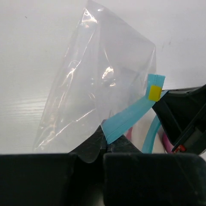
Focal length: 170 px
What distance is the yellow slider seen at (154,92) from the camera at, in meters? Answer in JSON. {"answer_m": 0.160}
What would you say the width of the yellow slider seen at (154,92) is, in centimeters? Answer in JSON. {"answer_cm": 1.1}
